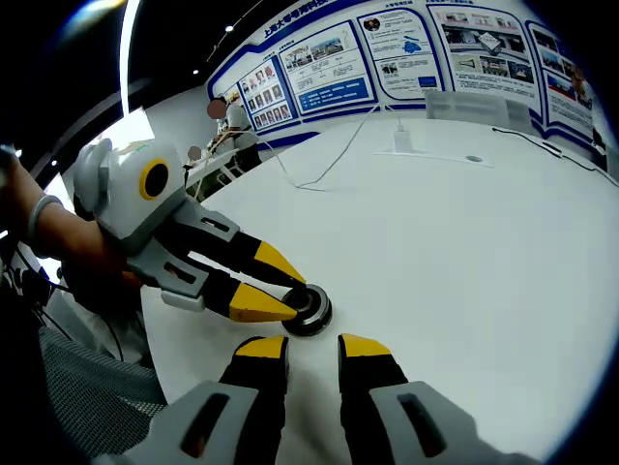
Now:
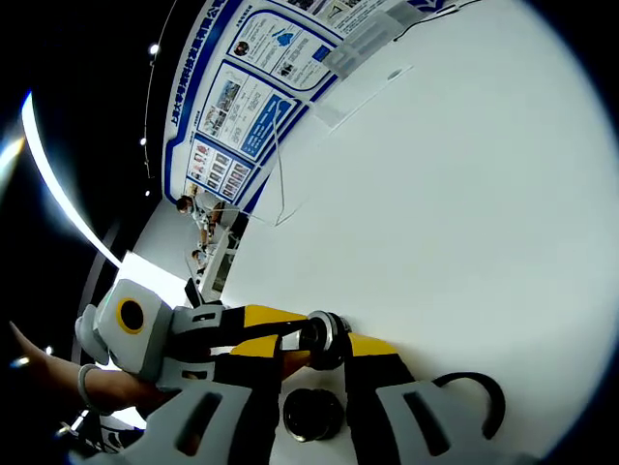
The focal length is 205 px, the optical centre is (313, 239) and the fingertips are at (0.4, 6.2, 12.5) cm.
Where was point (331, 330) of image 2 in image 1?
[323, 310]
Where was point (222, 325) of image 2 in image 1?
[230, 243]
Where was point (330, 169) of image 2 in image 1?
[376, 184]
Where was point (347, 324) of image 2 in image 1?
[330, 310]
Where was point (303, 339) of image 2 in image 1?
[291, 297]
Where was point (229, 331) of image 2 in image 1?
[232, 251]
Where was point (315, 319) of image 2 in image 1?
[314, 291]
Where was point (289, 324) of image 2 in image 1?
[291, 279]
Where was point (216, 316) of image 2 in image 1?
[229, 231]
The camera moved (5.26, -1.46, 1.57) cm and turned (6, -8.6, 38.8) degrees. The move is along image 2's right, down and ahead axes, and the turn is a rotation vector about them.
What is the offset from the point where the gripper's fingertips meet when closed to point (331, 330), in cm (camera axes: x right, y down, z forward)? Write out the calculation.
Same point in image 1: (323, 310)
Lens distortion: small
With the camera's turn undone = (323, 310) rotated by (-6, 8.6, -38.8) degrees = (406, 302)
Parallax in x = 406 − 331 = 75 px
Pixels from centre = 406 − 313 = 93 px
Depth = (focal length × move right − pixels from centre × move ahead) ÷ parallax = (205 × 5.26 − 93 × 1.57) ÷ 75 = (1078.3 − 146.01) ÷ 75 = 932.29 ÷ 75 = 12.4 cm
Right of the camera ≈ 1.2 cm
Down from the camera ≈ 6.0 cm
Offset = (right, down, depth) − fingertips = (1.2, 6.0, 12.4) − (0.4, 6.2, 12.5) = (0.8, -0.2, -0.1) cm
Would closing now pinch that exact spot? yes
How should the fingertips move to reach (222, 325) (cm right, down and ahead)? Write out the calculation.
Same point in image 1: (230, 243)
Lens distortion: too large to triangulate
Depth ≈ 13.3 cm
Right of the camera ≈ -6.7 cm
Down from the camera ≈ 6.4 cm
Offset = (right, down, depth) − fingertips = (-6.7, 6.4, 13.3) − (0.4, 6.2, 12.5) = (-7.1, 0.2, 0.8) cm
Would closing now pinch that exact spot? no
